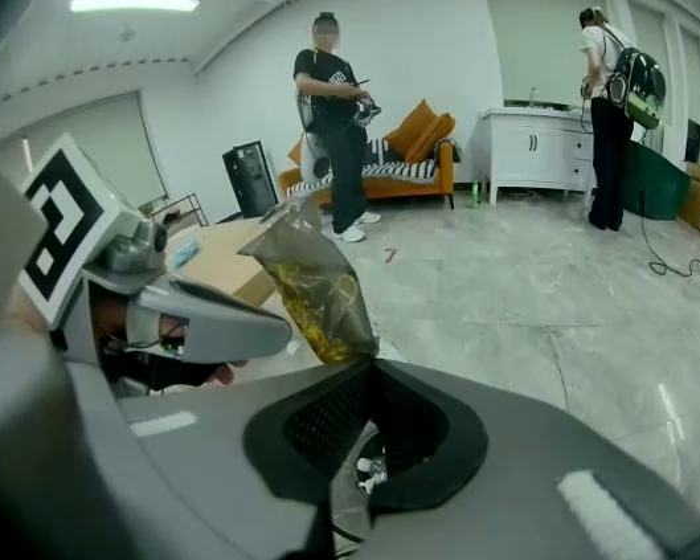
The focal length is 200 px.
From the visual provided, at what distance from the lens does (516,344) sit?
487 millimetres

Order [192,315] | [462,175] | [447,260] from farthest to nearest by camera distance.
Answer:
1. [462,175]
2. [447,260]
3. [192,315]

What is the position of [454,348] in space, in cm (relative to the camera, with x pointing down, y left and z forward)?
(21.9, -31.8, 55.7)

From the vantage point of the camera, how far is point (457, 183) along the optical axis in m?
1.778

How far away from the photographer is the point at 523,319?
541 millimetres

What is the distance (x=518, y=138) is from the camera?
0.967 m

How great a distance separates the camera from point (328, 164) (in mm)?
1461

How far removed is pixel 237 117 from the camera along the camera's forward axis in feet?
7.240

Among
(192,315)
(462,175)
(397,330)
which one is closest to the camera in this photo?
(192,315)

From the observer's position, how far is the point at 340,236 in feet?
4.572

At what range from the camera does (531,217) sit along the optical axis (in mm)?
1045

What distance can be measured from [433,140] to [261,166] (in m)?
2.301

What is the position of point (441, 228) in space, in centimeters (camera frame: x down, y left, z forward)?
(-34.0, -60.5, 121.2)

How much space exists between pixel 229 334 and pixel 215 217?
12.460 ft

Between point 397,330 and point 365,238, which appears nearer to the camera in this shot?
point 397,330

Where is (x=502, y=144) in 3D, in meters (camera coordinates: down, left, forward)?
(-1.018, -1.139, 1.057)

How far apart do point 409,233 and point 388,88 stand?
1592 millimetres

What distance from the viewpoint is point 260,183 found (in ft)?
8.348

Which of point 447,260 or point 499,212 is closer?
point 447,260

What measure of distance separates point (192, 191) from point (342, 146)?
2881 mm

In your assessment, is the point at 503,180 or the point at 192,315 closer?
the point at 192,315

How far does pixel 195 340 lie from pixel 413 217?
1.563 meters

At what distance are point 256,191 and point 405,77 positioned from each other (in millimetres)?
2326
